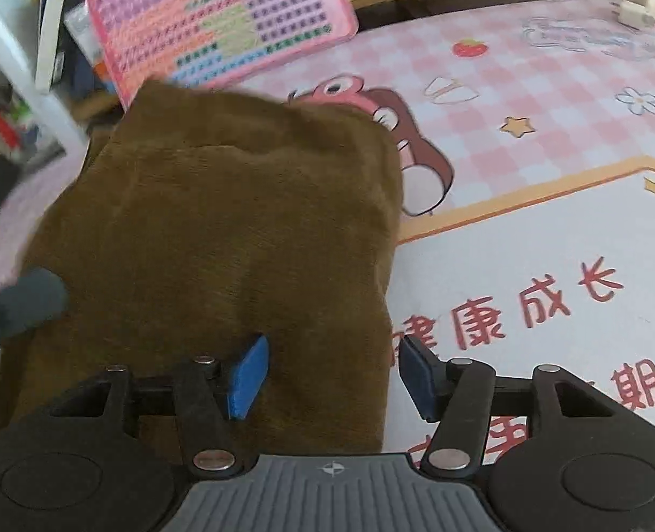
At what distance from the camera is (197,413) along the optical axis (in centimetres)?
7.1

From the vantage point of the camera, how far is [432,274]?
0.724 ft

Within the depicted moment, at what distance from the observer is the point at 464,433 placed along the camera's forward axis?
0.212 ft

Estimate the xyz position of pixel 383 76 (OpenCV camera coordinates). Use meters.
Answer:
(0.053, -0.182, 0.352)

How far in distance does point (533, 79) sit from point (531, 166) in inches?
4.60

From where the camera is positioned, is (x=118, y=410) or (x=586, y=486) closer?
(x=586, y=486)

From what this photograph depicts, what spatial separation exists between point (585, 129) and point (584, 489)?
285 millimetres

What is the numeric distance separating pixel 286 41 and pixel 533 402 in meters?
0.46

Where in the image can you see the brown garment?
(216, 234)

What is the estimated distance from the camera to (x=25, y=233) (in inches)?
16.94

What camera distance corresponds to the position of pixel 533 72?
294mm

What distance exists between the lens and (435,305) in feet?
0.69

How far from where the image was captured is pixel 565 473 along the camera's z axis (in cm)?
5.0

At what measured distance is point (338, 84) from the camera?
0.37 m

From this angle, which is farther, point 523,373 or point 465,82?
point 465,82

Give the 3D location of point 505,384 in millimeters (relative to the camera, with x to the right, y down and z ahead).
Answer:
(42, 29, 85)

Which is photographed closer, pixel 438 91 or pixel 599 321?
pixel 599 321

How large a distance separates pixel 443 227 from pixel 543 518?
206 millimetres
